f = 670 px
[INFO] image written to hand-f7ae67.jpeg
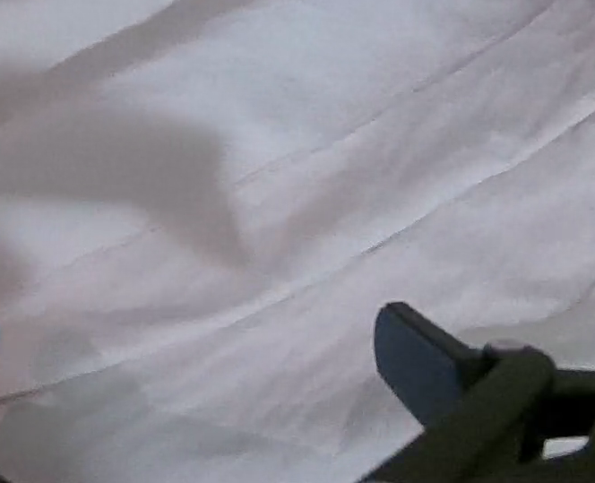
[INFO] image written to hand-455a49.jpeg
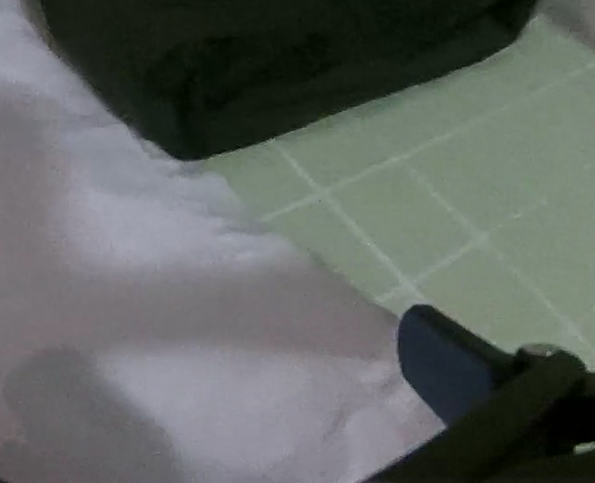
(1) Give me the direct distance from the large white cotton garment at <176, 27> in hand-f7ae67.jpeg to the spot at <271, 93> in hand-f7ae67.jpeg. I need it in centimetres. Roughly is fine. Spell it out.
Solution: five centimetres
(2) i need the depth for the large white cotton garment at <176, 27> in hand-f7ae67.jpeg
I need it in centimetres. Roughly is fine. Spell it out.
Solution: twenty-six centimetres
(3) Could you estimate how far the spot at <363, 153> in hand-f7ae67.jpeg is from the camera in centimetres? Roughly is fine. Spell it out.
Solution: twenty-six centimetres
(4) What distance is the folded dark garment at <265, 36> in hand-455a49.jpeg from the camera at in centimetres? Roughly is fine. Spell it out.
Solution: twenty-two centimetres
